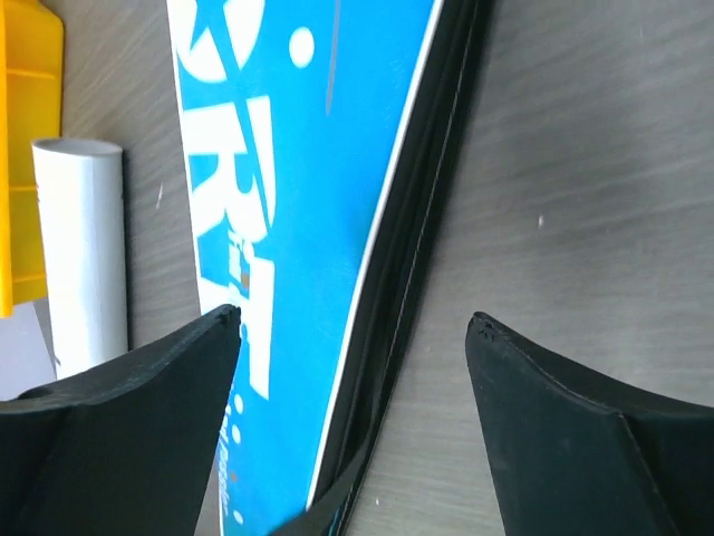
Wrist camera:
Which of the surface at column 466, row 85 and the surface at column 185, row 265 is the camera farther from?

surface at column 185, row 265

How far does the camera sit from the surface at column 606, row 318? Report lengths in inches.

7.1

Check: the surface at column 9, row 111 nearer than 40 inches to camera? (yes/no)

yes

Distance of the surface at column 253, row 184 from the lens? Report lengths in inches.

9.7

Is the surface at column 617, row 172 less than 10 inches from the camera? (yes/no)

yes

The surface at column 617, row 172 and the surface at column 253, row 184: distance? Report lengths in inches.

7.0

